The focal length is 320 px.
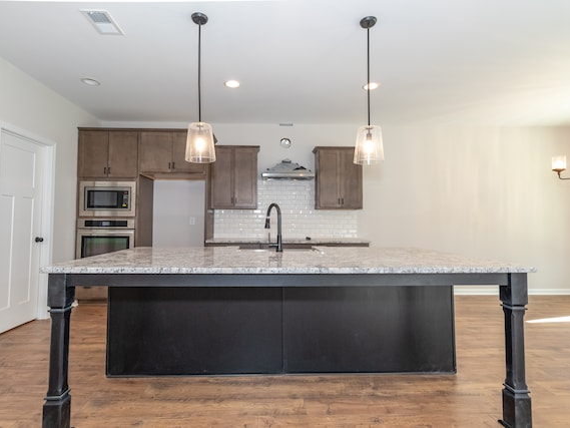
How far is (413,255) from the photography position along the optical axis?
7.24 feet

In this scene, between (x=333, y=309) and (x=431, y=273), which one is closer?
(x=431, y=273)

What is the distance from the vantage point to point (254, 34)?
2.58 metres

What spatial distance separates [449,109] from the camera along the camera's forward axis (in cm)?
435

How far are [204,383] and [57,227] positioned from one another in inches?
113

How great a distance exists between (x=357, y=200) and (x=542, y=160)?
303 centimetres

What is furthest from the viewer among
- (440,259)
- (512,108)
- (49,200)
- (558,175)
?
(558,175)

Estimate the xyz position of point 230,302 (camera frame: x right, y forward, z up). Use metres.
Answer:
(-0.37, 2.21, -0.60)

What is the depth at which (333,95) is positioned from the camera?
3867 mm

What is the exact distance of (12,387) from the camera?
6.73ft

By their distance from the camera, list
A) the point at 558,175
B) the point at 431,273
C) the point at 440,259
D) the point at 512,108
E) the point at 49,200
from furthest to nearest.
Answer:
the point at 558,175
the point at 512,108
the point at 49,200
the point at 440,259
the point at 431,273

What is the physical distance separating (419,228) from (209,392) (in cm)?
406

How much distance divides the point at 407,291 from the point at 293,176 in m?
2.54

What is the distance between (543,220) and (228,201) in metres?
4.78

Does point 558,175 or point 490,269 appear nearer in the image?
point 490,269

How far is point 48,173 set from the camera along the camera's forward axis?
11.8 ft

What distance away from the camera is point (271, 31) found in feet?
8.34

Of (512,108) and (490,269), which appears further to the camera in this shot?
(512,108)

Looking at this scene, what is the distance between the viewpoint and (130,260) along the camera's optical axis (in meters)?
1.81

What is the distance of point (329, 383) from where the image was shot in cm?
219

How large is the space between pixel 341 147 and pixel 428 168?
1.50 meters

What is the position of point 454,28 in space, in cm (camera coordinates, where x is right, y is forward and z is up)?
(129, 253, 141)

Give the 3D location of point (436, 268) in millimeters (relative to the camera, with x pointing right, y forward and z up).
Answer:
(761, 1673, -273)
